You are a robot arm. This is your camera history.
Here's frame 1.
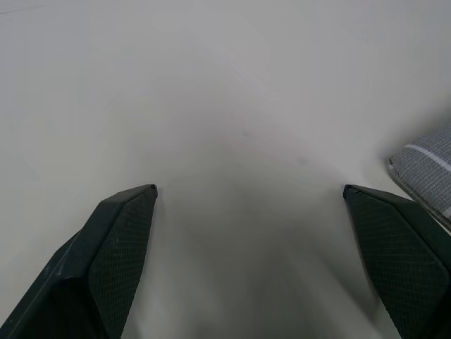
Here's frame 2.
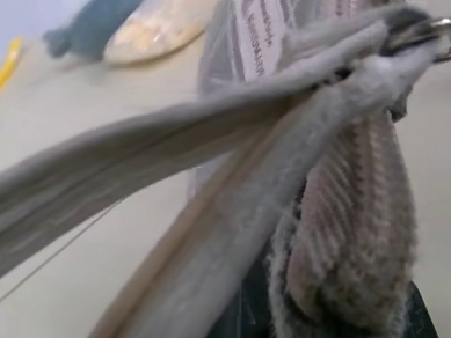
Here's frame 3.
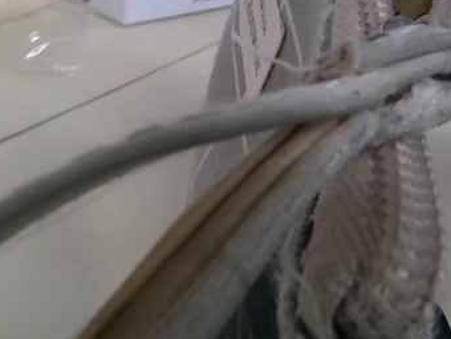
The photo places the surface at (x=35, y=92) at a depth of 296 mm.
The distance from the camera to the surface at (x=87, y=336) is 67 mm.
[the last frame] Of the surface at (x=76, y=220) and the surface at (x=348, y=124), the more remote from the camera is the surface at (x=76, y=220).
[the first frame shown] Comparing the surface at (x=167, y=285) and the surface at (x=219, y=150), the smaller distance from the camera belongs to the surface at (x=167, y=285).
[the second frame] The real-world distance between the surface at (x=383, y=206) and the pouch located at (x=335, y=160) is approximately 8 mm.
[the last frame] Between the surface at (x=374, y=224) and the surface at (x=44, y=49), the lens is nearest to the surface at (x=374, y=224).
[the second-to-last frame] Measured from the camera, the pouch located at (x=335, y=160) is 59 mm away.
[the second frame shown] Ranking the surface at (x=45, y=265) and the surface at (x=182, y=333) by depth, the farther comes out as the surface at (x=45, y=265).
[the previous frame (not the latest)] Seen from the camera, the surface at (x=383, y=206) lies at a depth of 55 mm.
